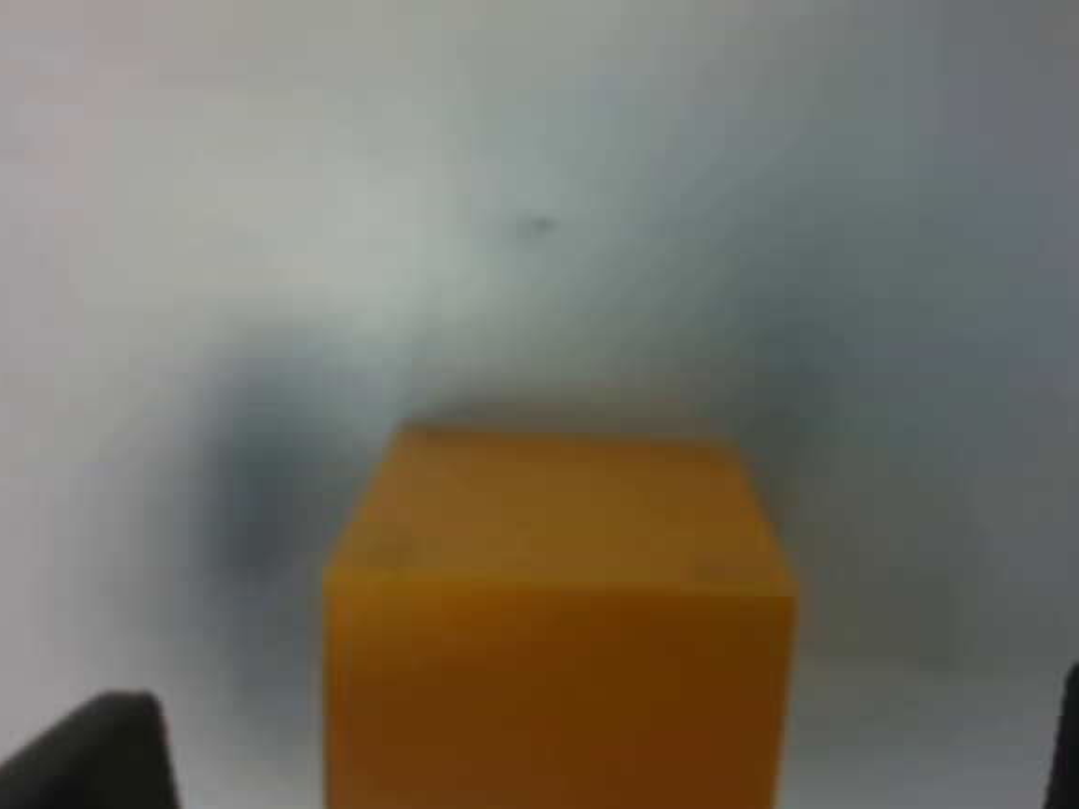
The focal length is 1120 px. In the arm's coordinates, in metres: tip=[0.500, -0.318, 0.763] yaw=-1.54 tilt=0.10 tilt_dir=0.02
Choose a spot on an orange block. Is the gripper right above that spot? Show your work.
Orange block: at (558, 653)
Where the gripper would land: (600, 742)
Gap right in the picture ~ -0.004 m
Gap up in the picture ~ 0.020 m
Picture right, in the arm's axes = (cos(yaw), sin(yaw)) = (cos(-1.54), sin(-1.54)) = (0.031, -1.000)
Picture up, in the arm's axes = (-sin(yaw), cos(yaw)) = (1.000, 0.031)
Move = gap right * picture right + gap up * picture up = -0.004 * (0.031, -1.000) + 0.020 * (1.000, 0.031) = (0.020, 0.005) m
Goal = tip + move = (0.500, -0.318) + (0.020, 0.005) = (0.520, -0.313) m
Length of the move = sqrt(0.020**2 + 0.005**2) = 0.021 m
Lined up (within 0.02 m)? 0.021 >= 0.02, so no
